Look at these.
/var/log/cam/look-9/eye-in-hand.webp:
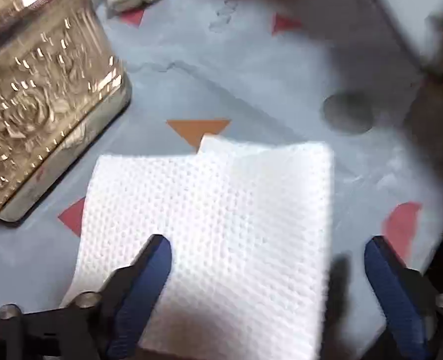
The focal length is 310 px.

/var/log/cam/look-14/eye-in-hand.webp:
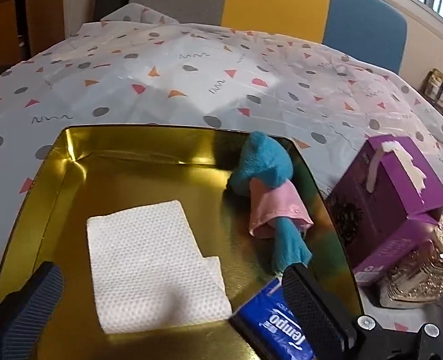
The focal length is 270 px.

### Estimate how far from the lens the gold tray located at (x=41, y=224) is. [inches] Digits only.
8.5

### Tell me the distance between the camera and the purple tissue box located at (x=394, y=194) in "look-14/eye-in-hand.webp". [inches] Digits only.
7.8

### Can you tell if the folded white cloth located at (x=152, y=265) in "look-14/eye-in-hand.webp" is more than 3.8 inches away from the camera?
yes

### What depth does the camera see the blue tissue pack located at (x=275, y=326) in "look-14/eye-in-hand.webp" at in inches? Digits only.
7.1

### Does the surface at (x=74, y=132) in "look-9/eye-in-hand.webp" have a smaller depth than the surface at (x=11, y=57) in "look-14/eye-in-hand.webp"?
yes

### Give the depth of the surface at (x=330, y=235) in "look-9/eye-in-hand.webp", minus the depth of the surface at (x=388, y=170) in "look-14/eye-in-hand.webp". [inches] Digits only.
-3.2

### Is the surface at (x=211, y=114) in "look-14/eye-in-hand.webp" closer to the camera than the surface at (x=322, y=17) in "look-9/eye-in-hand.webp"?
no

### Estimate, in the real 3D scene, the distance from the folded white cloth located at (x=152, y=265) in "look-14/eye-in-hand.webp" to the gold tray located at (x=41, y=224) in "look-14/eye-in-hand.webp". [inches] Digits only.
4.6

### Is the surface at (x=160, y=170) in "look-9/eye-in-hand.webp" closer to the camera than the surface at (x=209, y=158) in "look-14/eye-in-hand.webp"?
yes

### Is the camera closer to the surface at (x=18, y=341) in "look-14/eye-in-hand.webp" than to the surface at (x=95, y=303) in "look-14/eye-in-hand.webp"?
yes

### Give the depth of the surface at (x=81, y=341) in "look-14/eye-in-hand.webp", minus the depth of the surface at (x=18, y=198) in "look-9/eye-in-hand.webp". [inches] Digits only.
1.1

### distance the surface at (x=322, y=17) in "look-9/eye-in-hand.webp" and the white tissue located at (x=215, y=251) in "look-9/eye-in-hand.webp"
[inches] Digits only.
6.9

